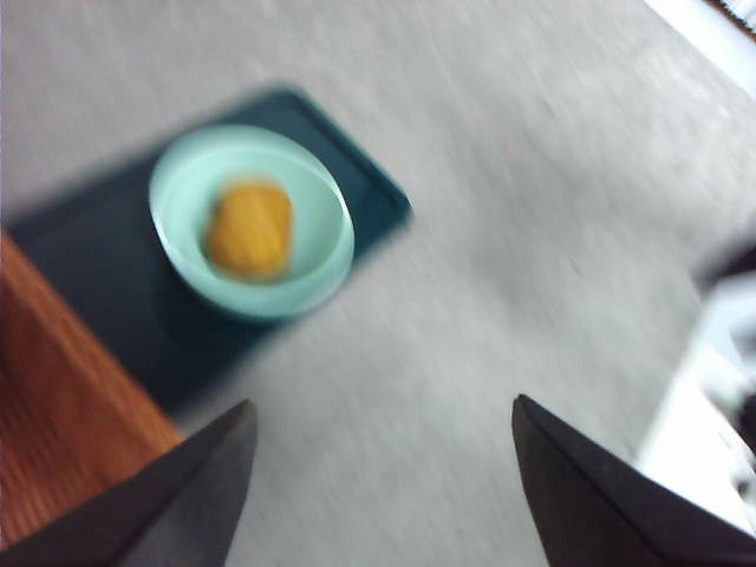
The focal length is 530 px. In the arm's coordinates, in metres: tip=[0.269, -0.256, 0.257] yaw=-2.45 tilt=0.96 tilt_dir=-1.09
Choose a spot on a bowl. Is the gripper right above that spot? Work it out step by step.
Bowl: at (178, 236)
Where the gripper would land: (275, 546)
Error right in the image ≈ -0.086 m
Error up in the image ≈ 0.172 m
Image right, in the arm's axes = (cos(yaw), sin(yaw)) = (cos(-2.45), sin(-2.45)) = (-0.770, -0.638)
Image up, in the arm's axes = (-sin(yaw), cos(yaw)) = (0.638, -0.770)
Move = error right × image right + error up × image up = -0.086 × (-0.770, -0.638) + 0.172 × (0.638, -0.770) = (0.176, -0.078) m
Goal = tip + move = (0.269, -0.256) + (0.176, -0.078) = (0.445, -0.334) m
Length of the move = √(0.176² + (-0.078)²) = 0.193 m
Lined up (within 0.02 m)? 0.193 ≥ 0.02, so no
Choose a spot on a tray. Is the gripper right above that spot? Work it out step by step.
Tray: at (367, 190)
Where the gripper would land: (275, 546)
Error right in the image ≈ 0.045 m
Error up in the image ≈ 0.271 m
Image right, in the arm's axes = (cos(yaw), sin(yaw)) = (cos(-2.45), sin(-2.45)) = (-0.770, -0.638)
Image up, in the arm's axes = (-sin(yaw), cos(yaw)) = (0.638, -0.770)
Move = error right × image right + error up × image up = 0.045 × (-0.770, -0.638) + 0.271 × (0.638, -0.770) = (0.138, -0.237) m
Goal = tip + move = (0.269, -0.256) + (0.138, -0.237) = (0.407, -0.493) m
Length of the move = √(0.138² + (-0.237)²) = 0.274 m
Lined up (within 0.02 m)? 0.274 ≥ 0.02, so no
